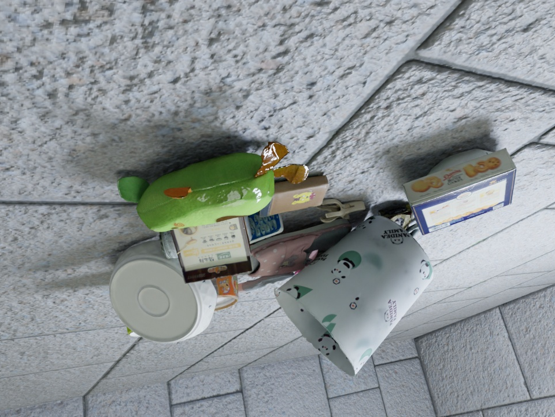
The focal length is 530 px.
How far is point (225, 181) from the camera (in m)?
0.675
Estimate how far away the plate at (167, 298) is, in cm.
96.4
